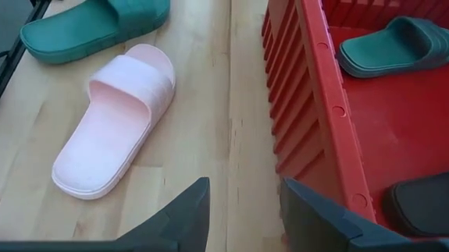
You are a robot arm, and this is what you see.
(1) What does the pink slide measure across? A rough figure will do.
Solution: It measures about 9 centimeters.
